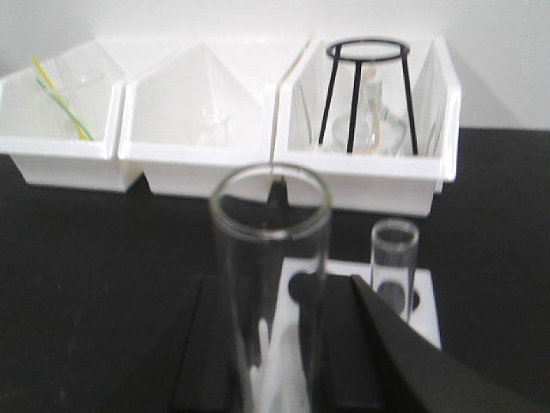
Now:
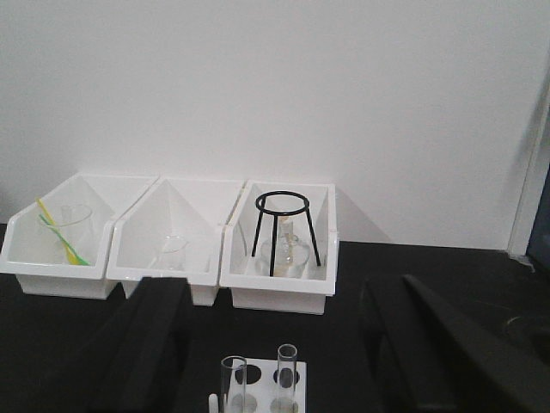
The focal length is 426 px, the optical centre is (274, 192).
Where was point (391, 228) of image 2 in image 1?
[523, 104]
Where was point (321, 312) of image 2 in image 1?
[425, 215]
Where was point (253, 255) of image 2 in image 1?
[320, 142]
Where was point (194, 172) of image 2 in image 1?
[240, 30]
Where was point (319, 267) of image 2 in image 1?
[415, 155]
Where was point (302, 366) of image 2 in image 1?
[423, 276]
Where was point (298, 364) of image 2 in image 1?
[416, 274]
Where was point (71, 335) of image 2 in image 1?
[75, 231]
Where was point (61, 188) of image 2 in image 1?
[70, 52]
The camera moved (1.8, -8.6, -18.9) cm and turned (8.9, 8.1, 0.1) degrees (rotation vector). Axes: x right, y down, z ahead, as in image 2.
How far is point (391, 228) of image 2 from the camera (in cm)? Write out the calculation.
In image 1: (523, 104)
Lens distortion: small
Corrected for the turn = (523, 104) rotated by (-8.9, -8.1, -0.1) degrees = (444, 175)
Parallax in x = 444 − 391 = 53 px
Pixels from centre = 444 − 274 = 170 px
Depth = (focal length × move right − pixels from centre × move ahead) ÷ parallax = (426 × 1.8 − 170 × (-18.9)) ÷ 53 = (766.8 − (-3213)) ÷ 53 = 3979.8 ÷ 53 = 75.1 cm
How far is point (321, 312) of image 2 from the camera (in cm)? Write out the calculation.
In image 1: (425, 215)
Lens distortion: small
Corrected for the turn = (425, 215) rotated by (-8.9, -8.1, -0.1) degrees = (362, 280)
Parallax in x = 362 − 321 = 41 px
Pixels from centre = 362 − 274 = 88 px
Depth = (focal length × move right − pixels from centre × move ahead) ÷ parallax = (426 × 1.8 − 88 × (-18.9)) ÷ 41 = (766.8 − (-1663.2)) ÷ 41 = 2430 ÷ 41 = 59.3 cm
